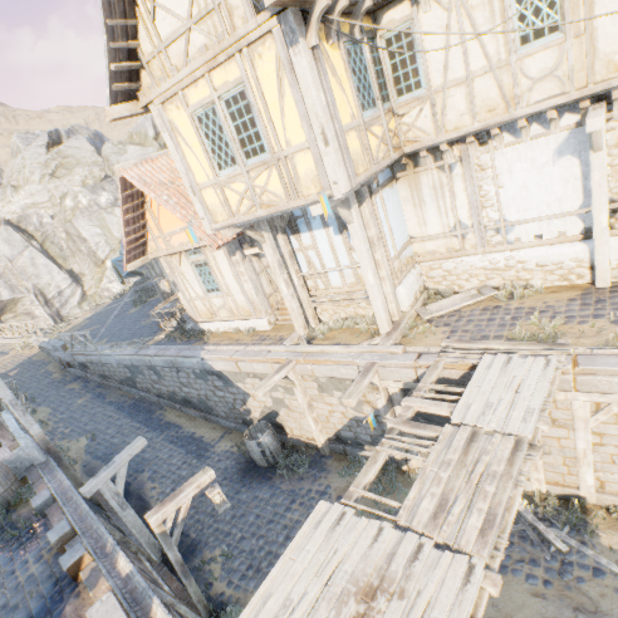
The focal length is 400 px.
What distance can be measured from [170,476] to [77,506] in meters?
4.99

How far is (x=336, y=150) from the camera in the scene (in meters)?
7.65

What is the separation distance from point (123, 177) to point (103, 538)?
9887 millimetres

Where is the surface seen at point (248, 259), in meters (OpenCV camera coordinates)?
(-2.01, -1.57, 13.13)

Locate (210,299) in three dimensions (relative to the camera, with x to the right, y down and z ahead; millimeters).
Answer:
(-3682, -303, 14777)

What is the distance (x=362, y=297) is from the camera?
11.4m

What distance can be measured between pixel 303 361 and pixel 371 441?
117 inches

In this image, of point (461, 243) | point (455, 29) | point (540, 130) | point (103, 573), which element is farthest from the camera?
point (461, 243)

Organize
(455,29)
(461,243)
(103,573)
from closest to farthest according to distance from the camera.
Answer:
1. (103,573)
2. (455,29)
3. (461,243)

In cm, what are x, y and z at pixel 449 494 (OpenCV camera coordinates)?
(193, 259, 551)

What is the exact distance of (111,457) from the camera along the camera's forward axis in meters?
14.5

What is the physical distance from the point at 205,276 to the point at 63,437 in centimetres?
942

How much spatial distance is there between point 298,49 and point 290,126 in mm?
1177

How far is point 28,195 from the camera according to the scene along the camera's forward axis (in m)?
41.0

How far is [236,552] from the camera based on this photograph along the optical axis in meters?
9.91

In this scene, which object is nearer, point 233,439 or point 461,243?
point 461,243

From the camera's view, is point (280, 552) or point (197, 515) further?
point (197, 515)

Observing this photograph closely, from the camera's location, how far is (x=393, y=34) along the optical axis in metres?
8.96

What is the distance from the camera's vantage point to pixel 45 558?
7279 millimetres

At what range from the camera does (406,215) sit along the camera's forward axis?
37.2 feet

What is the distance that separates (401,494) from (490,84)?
368 inches

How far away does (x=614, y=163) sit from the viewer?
8.64 meters

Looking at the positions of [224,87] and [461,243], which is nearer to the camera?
[224,87]
